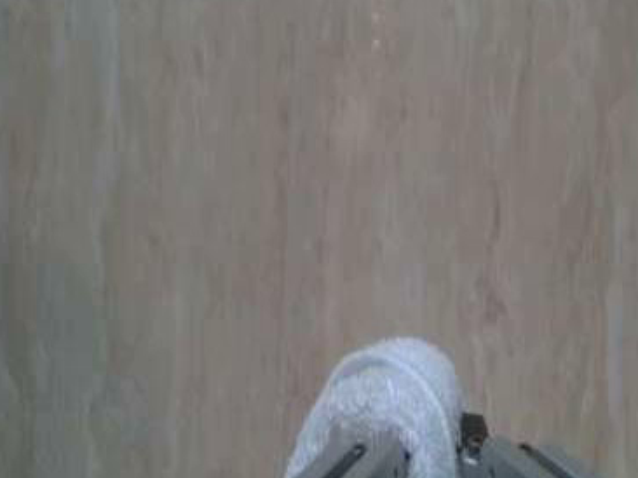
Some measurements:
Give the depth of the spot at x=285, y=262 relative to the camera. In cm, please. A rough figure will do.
about 30 cm

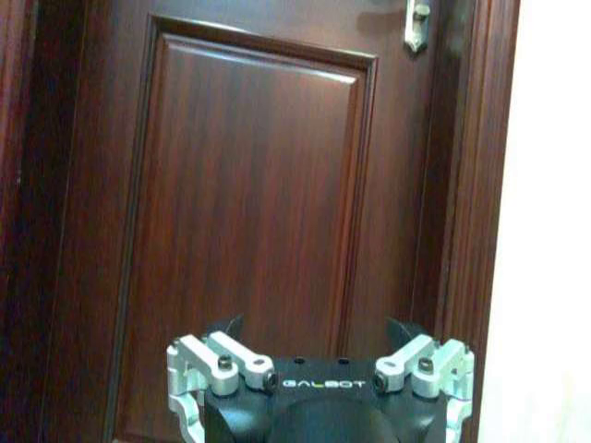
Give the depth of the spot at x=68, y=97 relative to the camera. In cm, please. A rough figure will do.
about 53 cm

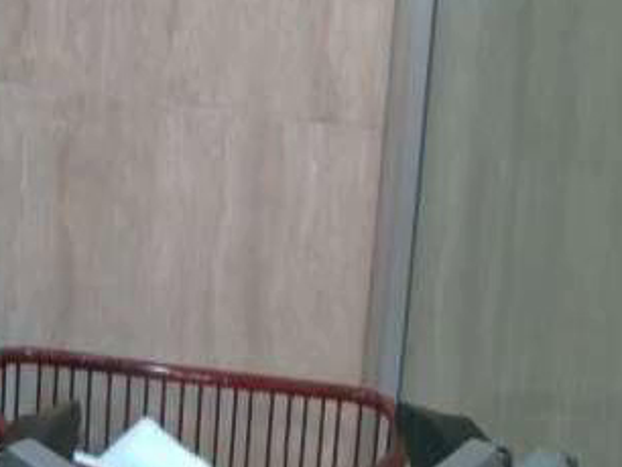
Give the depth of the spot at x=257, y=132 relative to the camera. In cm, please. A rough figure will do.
about 68 cm

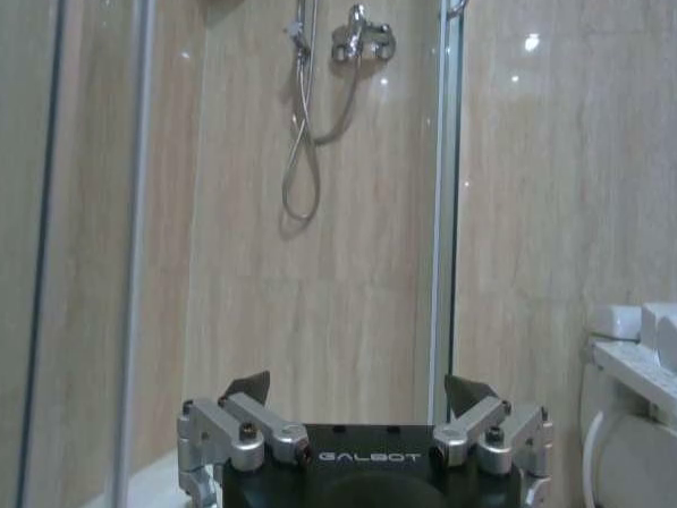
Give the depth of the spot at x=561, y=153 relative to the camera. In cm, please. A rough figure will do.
about 105 cm

